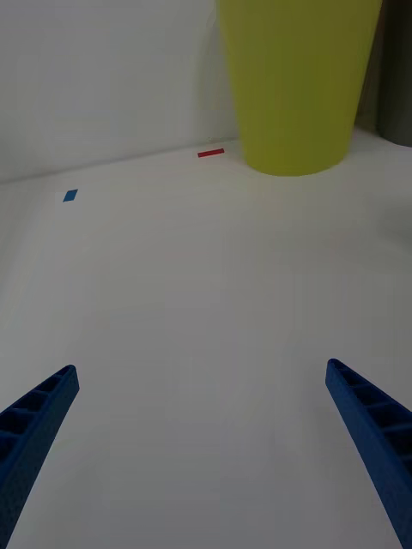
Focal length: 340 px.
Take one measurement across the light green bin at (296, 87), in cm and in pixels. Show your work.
Physical size ≈ 16.7 cm
Edges: (231, 88), (361, 88)
Apparent size = 361 - 231 = 130 px
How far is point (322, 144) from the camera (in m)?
0.451
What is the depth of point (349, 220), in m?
0.389
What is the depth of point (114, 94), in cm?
54.8
